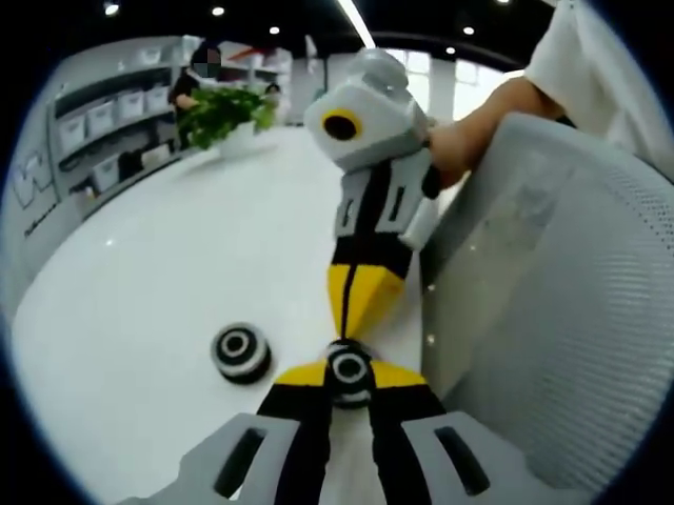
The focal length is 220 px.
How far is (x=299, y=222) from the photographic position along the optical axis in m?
0.30

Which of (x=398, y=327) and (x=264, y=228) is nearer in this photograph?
(x=398, y=327)

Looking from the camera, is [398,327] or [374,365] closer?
[374,365]

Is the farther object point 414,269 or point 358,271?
point 414,269

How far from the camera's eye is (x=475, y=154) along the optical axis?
18.2cm

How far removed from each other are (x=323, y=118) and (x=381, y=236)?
3.45 inches

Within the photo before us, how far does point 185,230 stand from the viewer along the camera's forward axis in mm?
294

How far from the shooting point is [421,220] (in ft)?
0.41

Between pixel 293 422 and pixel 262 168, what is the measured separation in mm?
593

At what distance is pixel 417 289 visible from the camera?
198mm

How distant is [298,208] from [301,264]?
0.13 metres

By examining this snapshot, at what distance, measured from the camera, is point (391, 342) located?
15.7cm

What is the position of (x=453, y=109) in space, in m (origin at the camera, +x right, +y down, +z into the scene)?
(2.291, -3.093, 3.487)

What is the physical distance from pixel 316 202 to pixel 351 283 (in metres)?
0.24

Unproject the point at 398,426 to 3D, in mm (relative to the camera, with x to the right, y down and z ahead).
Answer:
(18, 53, 55)

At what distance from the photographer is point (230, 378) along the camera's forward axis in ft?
0.40

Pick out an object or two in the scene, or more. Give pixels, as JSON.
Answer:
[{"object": "ring", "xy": [332, 370]}]

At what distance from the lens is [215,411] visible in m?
0.11
